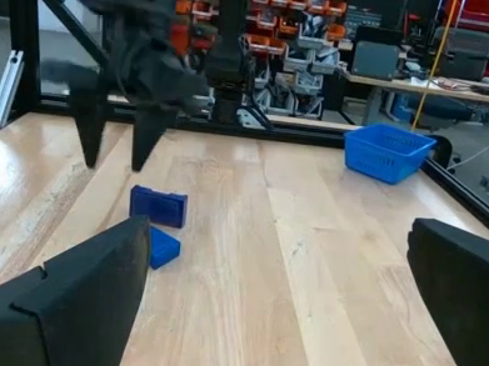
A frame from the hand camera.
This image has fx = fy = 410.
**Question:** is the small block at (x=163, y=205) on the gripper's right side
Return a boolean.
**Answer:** False

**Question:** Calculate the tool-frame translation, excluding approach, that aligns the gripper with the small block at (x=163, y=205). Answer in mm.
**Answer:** 92 mm to the left, then 142 mm down.

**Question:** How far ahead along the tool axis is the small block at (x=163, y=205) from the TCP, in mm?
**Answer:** Approximately 297 mm.

